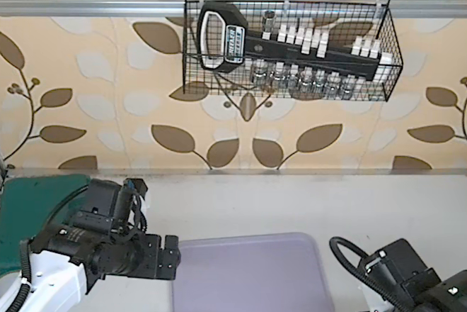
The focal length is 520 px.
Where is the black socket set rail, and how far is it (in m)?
(284, 58), 0.868 m
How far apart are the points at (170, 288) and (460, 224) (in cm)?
65.9
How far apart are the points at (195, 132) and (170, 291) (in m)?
0.38
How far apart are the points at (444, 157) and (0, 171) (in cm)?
105.9
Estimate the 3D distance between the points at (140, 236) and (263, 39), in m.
0.39
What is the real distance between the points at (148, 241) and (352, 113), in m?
0.61
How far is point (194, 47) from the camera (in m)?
0.90
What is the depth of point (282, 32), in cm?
84.3
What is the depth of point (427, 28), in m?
0.99
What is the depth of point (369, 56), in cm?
83.4
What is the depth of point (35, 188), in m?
1.13
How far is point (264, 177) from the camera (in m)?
1.24
